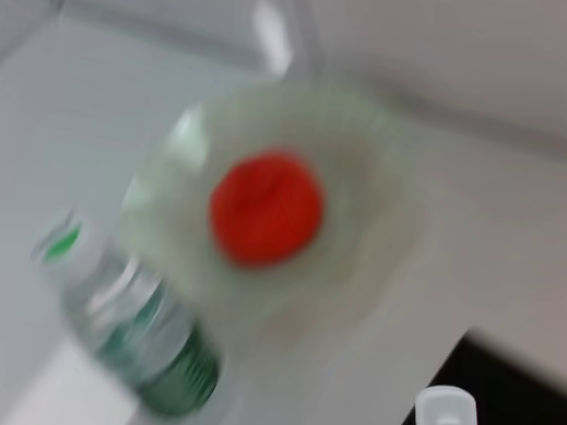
Please tell me whether the surface at column 397, row 148 or the surface at column 503, row 125 is farther from the camera. Answer: The farther one is the surface at column 397, row 148.
Please tell me whether the surface at column 22, row 75 or the surface at column 271, row 207 is farther from the camera. Answer: The farther one is the surface at column 22, row 75.
Please tell me whether the surface at column 376, row 15 or the surface at column 39, row 90 is farther from the camera. Answer: The farther one is the surface at column 39, row 90.
From the camera, how far is the surface at column 514, row 275? Answer: Maybe 45.5 cm.
how far is it the surface at column 514, row 275 to the surface at column 22, row 75 Answer: It's about 62.0 cm.
If you measured straight from the surface at column 39, row 90 to the surface at column 271, row 207 with a ruler, what would you get? Answer: Approximately 42.1 cm.
Find the distance between the surface at column 397, row 148 and the surface at column 503, row 125. Answer: Straight line: 10.3 cm.
